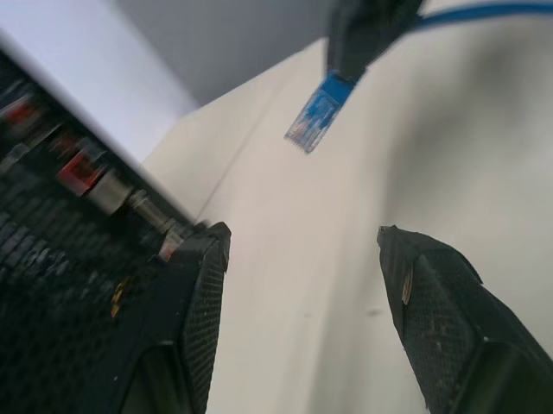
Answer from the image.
### Let me know the depth of the spot at x=147, y=44. [inches] Number only.
29.9

### So how far away from us is the plug at pixel x=313, y=116 in this picture? [inches] Number only.
5.3

### What's the distance from my viewpoint to the spot at x=123, y=42? [inches] Number only.
28.8

### Of the spot at x=170, y=66 and the spot at x=110, y=206, is the latter farther from the camera? (Y/N)
N.

### Where along the depth axis is the spot at x=71, y=145, counting from the camera? [inches] Number only.
8.8

### How far from the camera would you say the spot at x=226, y=161 is? [inches] Number only.
17.3

### From the plug at pixel x=313, y=116, how far is the spot at x=170, y=66? [inches] Number only.
29.8

